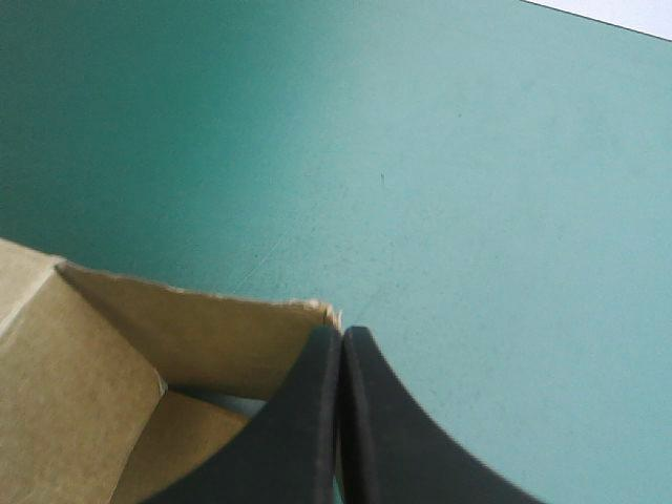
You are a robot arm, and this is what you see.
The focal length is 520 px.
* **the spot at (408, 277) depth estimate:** 15.2 inches
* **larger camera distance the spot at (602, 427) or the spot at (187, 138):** The spot at (187, 138)
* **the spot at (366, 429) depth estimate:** 3.1 inches
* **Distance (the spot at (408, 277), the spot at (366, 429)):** 12.2 inches
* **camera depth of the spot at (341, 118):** 17.0 inches
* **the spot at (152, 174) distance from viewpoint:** 16.0 inches
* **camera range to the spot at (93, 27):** 17.7 inches
